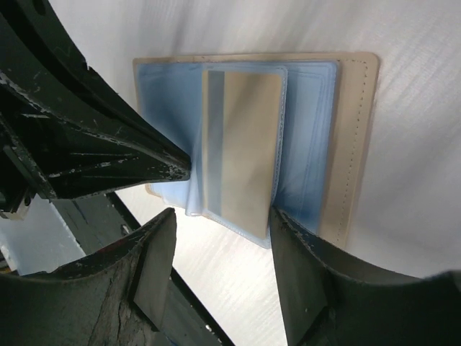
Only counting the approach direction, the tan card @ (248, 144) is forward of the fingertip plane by 2.8 centimeters.
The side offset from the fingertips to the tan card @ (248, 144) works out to 1.4 centimeters right.
